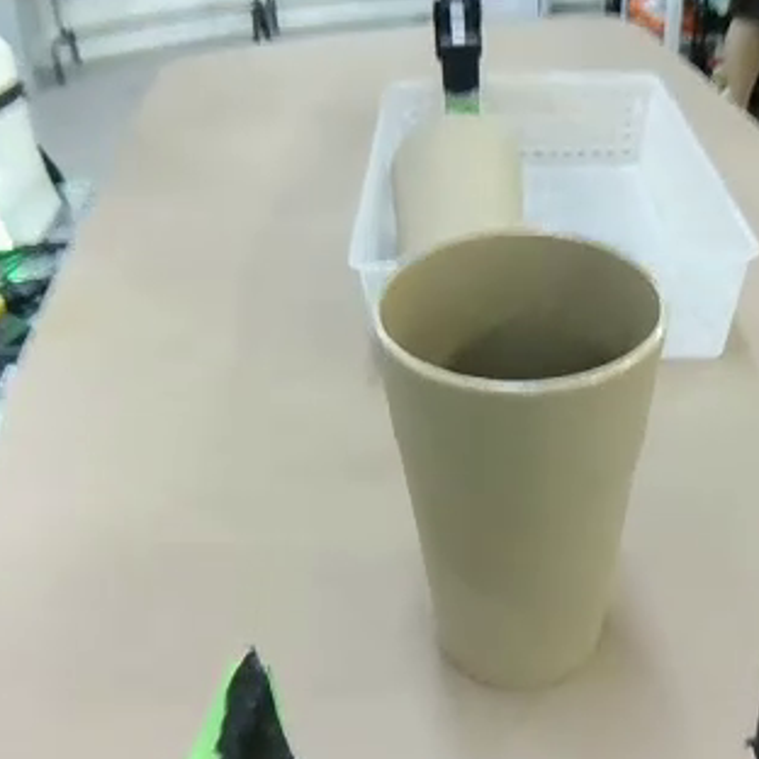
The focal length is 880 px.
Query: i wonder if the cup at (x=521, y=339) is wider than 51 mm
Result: Yes
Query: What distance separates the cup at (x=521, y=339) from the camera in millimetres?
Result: It's 300 mm away.
